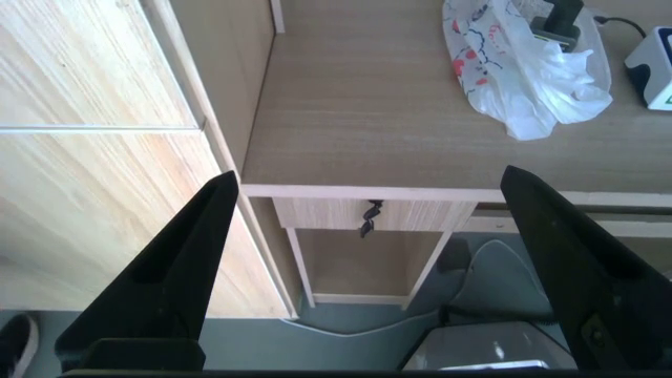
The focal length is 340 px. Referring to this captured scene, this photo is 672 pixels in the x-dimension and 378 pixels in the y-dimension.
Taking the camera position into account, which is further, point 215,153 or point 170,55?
point 215,153

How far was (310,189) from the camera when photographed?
1.415ft

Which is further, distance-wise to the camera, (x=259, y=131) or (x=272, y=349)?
(x=272, y=349)

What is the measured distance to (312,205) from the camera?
0.487 m

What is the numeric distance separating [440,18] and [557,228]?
0.646 meters

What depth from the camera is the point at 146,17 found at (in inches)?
9.09

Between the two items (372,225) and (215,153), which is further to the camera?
(372,225)

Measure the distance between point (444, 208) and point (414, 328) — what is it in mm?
629

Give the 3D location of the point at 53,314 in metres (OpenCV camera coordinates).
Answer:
(-0.922, 0.382, 1.119)

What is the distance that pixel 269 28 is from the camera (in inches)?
22.09

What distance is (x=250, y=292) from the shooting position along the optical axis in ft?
2.481

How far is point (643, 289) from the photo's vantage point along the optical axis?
7.6cm

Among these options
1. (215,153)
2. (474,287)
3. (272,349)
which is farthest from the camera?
(474,287)

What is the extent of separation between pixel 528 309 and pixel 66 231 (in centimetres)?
113.3

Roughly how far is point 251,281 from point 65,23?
54.2 centimetres

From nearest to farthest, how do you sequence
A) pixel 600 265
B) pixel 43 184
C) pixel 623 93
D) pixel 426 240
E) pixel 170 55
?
pixel 600 265, pixel 170 55, pixel 43 184, pixel 623 93, pixel 426 240

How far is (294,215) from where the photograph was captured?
0.516 metres

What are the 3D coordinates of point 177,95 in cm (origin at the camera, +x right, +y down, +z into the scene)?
(-13.3, -8.5, 28.8)

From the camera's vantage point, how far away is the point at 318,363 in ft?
3.158

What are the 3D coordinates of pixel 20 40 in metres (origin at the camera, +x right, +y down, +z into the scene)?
(-0.229, -0.114, 0.249)

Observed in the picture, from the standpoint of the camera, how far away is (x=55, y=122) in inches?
12.54

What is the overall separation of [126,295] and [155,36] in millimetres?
230
